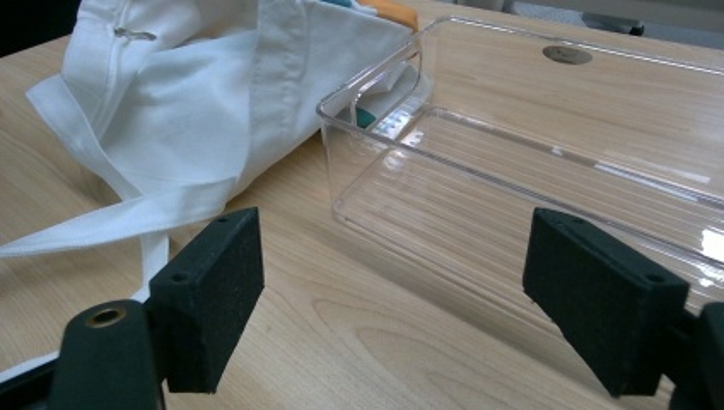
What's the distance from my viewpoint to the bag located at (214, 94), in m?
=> around 0.273 m
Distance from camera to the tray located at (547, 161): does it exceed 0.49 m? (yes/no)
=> no
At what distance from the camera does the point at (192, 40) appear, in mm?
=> around 369 mm
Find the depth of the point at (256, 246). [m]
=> around 0.094 m
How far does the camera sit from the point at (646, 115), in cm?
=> around 31.4 cm
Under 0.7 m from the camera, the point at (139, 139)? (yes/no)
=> yes
